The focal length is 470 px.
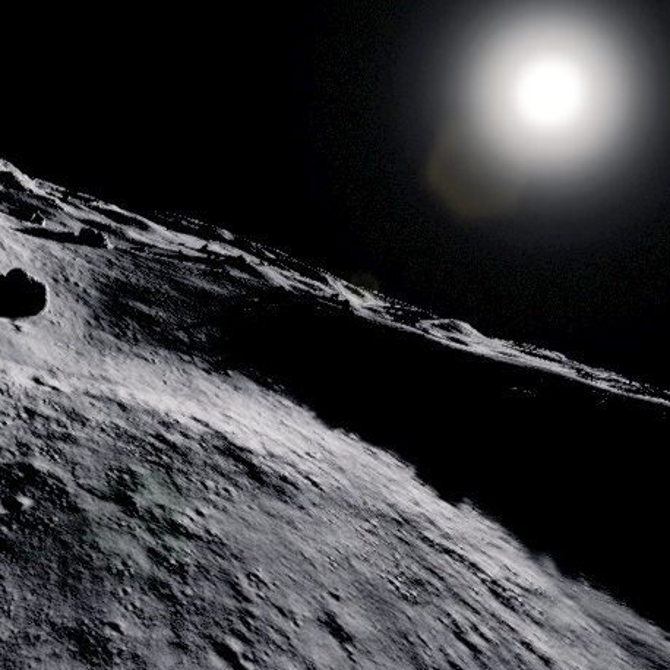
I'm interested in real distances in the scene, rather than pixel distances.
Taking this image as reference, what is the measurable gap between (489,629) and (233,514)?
10055 millimetres

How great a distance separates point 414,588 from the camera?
17.3m

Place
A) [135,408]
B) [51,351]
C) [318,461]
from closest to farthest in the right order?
[135,408] < [318,461] < [51,351]

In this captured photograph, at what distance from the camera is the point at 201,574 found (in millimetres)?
13873

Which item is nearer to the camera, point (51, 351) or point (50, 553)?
point (50, 553)

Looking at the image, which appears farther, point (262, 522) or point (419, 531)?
point (419, 531)

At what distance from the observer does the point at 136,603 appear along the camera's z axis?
12.0 metres

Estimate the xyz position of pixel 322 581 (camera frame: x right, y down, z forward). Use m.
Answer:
(-0.45, 8.30, 15.61)

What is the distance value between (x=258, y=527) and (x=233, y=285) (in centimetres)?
4757

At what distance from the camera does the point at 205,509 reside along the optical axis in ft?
55.7

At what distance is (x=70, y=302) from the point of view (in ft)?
119

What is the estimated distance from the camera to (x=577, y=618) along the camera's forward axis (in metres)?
20.3

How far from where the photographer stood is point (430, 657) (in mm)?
14272

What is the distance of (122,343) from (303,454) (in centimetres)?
1730

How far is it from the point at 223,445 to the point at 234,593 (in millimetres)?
9871

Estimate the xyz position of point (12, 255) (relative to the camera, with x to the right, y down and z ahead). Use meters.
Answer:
(-26.97, -6.59, 37.94)

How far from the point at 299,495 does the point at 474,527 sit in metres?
10.6

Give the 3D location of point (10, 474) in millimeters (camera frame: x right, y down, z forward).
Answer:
(-10781, 4666, 15018)

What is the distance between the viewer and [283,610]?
1373cm

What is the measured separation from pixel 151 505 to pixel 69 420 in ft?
22.5

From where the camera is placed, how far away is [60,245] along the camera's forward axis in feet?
160

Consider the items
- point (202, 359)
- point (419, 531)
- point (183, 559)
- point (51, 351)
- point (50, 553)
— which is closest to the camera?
point (50, 553)
